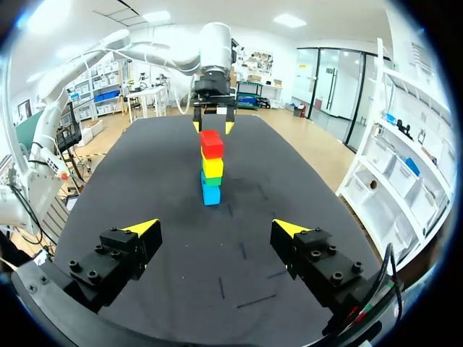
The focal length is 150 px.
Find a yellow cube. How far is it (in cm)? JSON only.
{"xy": [213, 166], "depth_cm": 26.5}
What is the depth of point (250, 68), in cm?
371.9
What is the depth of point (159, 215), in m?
0.265
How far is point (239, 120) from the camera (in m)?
0.721
